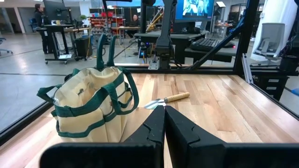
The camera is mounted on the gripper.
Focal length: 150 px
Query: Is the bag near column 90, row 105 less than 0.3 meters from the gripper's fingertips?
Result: Yes.
